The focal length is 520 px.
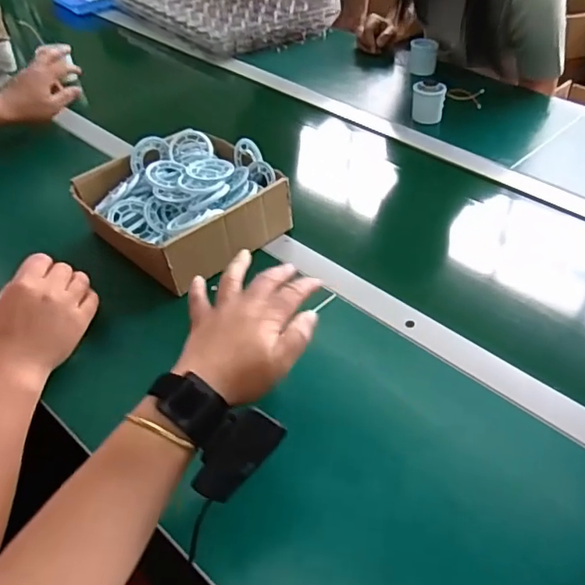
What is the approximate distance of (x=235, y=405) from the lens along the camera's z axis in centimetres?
38.4

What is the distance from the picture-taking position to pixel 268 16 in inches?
49.84

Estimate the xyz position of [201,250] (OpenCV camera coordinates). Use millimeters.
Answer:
(-99, -45, 623)

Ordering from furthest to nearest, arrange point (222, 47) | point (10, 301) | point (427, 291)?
point (427, 291) > point (222, 47) > point (10, 301)

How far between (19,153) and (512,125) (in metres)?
0.898

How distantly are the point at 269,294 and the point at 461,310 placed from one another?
101.1 cm

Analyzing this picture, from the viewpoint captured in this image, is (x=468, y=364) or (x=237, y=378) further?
(x=468, y=364)

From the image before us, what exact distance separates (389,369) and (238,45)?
0.910 metres

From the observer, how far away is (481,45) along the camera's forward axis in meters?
0.968

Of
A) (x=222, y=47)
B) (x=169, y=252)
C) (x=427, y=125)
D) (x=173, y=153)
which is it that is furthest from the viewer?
(x=222, y=47)

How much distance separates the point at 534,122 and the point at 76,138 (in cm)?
87.5

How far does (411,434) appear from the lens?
0.555 meters

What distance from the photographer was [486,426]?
1.722ft

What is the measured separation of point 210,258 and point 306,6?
943 millimetres

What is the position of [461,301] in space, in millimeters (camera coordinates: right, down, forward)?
(448, 27, 1338)

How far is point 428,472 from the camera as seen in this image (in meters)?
0.533

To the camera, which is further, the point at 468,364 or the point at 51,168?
the point at 51,168

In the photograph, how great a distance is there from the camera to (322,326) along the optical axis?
0.607 metres

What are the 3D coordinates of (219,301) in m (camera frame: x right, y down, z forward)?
(-0.059, 0.010, 0.459)

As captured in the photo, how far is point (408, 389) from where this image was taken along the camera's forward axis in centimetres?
57.5

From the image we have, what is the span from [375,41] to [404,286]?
56.0 centimetres

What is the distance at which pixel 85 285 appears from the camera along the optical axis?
0.587m

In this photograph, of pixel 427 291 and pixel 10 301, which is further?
pixel 427 291
